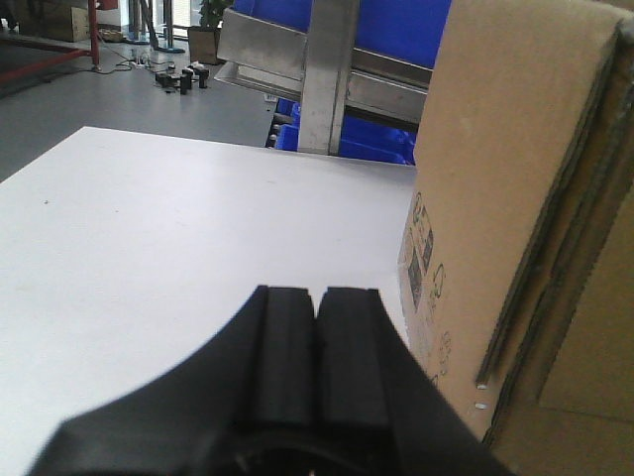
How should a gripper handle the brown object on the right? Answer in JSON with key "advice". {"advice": "Grip it gently on opposite sides so the cardboard isn't crushed."}
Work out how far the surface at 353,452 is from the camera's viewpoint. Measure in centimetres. approximately 7.0cm
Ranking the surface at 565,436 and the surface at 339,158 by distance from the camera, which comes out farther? the surface at 339,158
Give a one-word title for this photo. Workspace
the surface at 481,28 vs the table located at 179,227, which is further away the table located at 179,227
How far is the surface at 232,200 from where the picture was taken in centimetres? approximately 56.2cm
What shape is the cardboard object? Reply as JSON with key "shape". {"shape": "box"}
